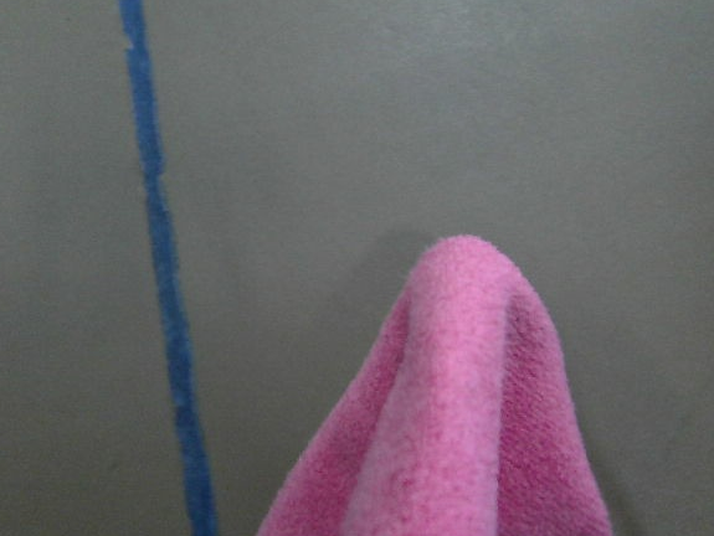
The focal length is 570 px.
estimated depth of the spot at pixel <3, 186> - 221 mm
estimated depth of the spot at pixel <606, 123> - 210 mm
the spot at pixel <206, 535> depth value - 195 mm
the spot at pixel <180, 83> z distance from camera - 224 mm
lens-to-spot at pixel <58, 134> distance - 224 mm
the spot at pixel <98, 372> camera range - 207 mm
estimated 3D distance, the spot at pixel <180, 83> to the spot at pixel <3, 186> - 79 mm
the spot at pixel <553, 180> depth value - 208 mm
